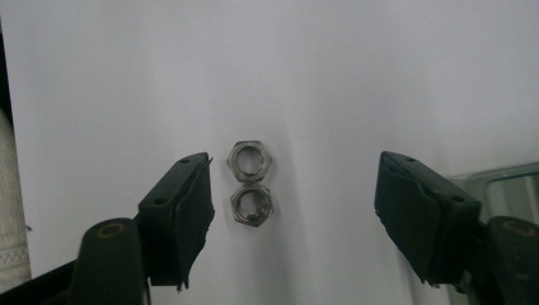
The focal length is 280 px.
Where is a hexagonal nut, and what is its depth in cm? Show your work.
Position in the image: (245, 177)
Edge pixels: (228, 161), (271, 161)
Apparent size = 271 - 228 = 43 px
True size ≈ 2.2 cm
Depth = focal length · true size / apparent size = 280 · 2.2 / 43 = 14.3 cm
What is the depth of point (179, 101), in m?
0.15
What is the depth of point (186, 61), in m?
0.15
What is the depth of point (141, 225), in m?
0.07
